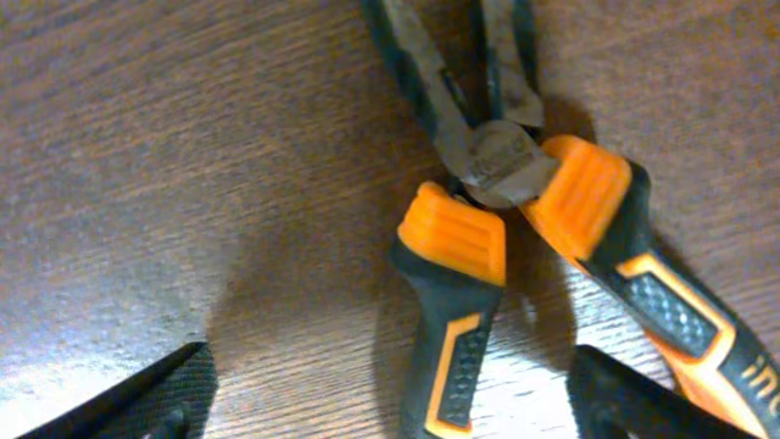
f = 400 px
Question: Does the orange-and-black pliers at pixel (578, 188) lie closer than 5.5in to the tips of the claw? (yes/no)
Answer: Yes.

